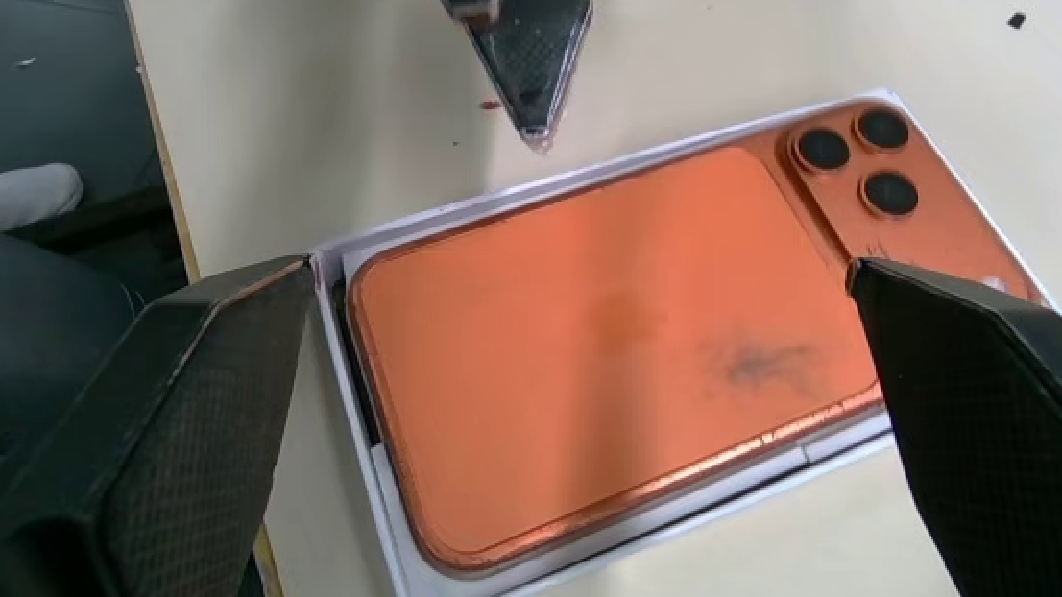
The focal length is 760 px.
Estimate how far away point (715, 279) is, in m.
0.202
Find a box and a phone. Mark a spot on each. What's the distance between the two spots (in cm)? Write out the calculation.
Box: at (404, 590), depth ≈ 16.5 cm
Phone: at (623, 334), depth ≈ 19.1 cm
Offset across the image ≈ 7.3 cm
Depth offset = 19.1 − 16.5 = 2.6 cm
Distance = √(offset across the image² + depth offset²) = √(7.3² + 2.6²) = 7.7 cm
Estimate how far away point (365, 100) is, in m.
0.246
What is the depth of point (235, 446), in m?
0.074
